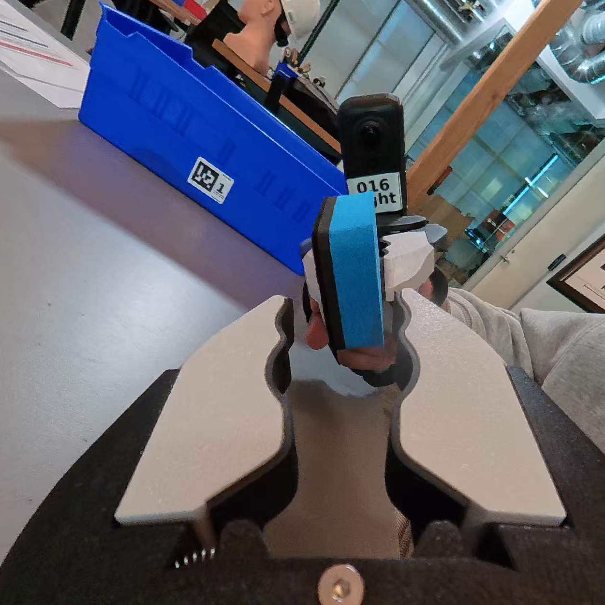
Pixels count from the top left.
please estimate depth for the blue bin @ <194, 132>
Use mm. Leave out the unit. 401
please estimate depth for the grey table @ <8, 313>
Use mm. Leave out the unit. 197
please estimate depth for point <575, 200>
Use mm. Leave out the unit. 3259
please estimate depth for point <186, 186>
Use mm. Leave out the unit. 429
please estimate depth for point <435, 515>
Use mm. Leave out the unit. 64
please estimate depth for point <381, 456>
Use mm. Leave out the unit. 274
